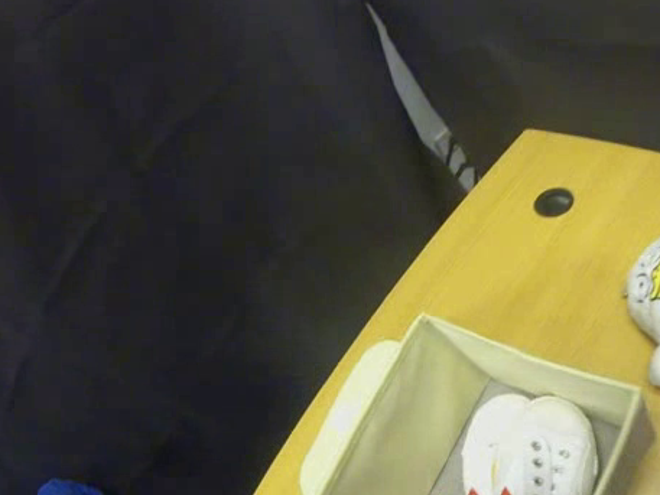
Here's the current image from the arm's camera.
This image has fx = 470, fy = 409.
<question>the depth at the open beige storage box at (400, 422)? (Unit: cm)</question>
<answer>35.0</answer>
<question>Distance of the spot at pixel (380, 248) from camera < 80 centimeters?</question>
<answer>Nope</answer>
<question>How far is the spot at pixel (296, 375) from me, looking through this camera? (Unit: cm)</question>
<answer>96.1</answer>
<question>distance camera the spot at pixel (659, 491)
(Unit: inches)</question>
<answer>10.9</answer>
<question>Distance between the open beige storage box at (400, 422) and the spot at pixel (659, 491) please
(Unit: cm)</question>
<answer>24.0</answer>
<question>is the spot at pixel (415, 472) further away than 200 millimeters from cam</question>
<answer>Yep</answer>
